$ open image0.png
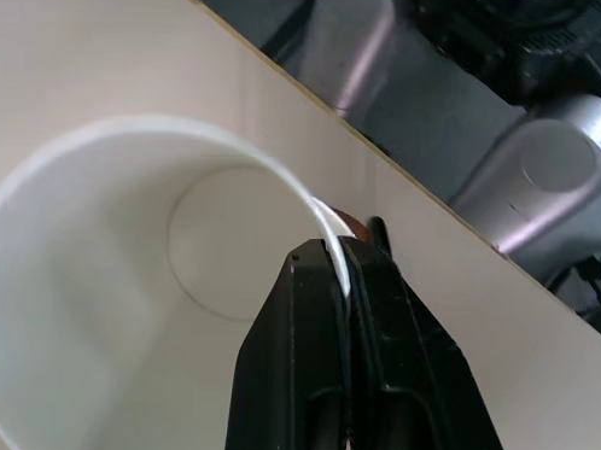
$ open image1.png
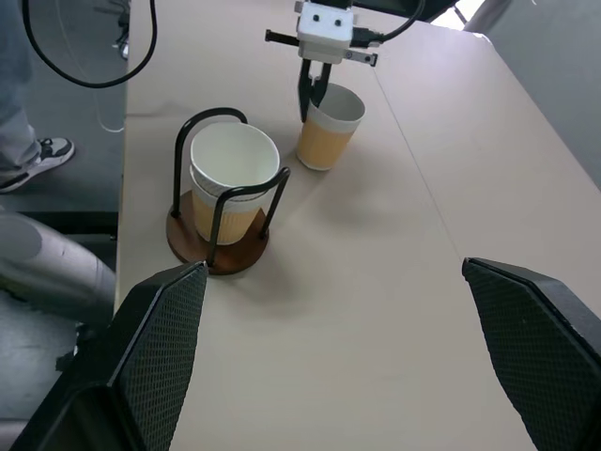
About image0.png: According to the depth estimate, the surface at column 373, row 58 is fifty-three centimetres from the camera.
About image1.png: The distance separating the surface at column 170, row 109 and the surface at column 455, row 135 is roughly forty-four centimetres.
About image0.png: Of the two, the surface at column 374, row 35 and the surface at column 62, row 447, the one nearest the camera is the surface at column 62, row 447.
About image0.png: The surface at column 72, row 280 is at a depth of eleven centimetres.
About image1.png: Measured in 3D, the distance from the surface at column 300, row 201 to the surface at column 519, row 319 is thirty-five centimetres.
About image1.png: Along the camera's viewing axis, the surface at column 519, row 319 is eight centimetres out.
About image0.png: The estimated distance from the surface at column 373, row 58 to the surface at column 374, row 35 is three centimetres.
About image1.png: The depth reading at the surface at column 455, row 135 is fifty-nine centimetres.
